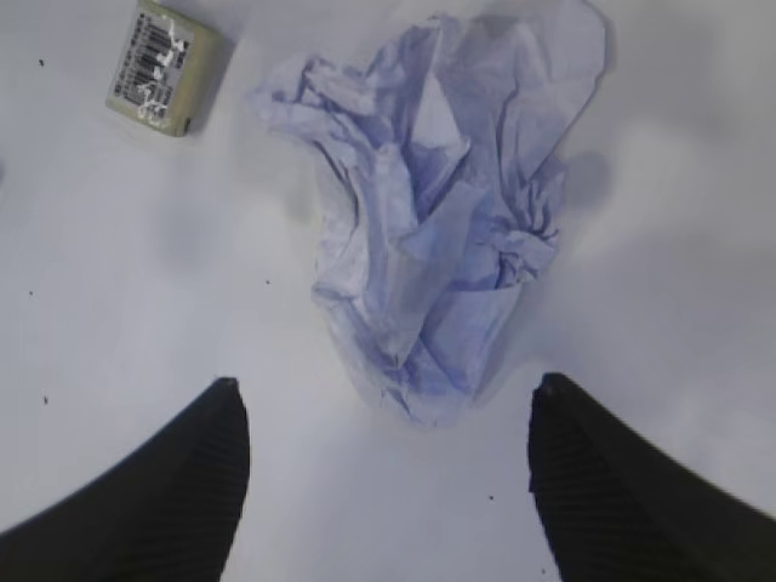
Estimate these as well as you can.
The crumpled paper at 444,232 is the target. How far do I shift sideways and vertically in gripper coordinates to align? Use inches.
0.5 inches to the right; 1.0 inches up

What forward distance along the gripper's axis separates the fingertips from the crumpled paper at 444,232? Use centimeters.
2.5 centimeters

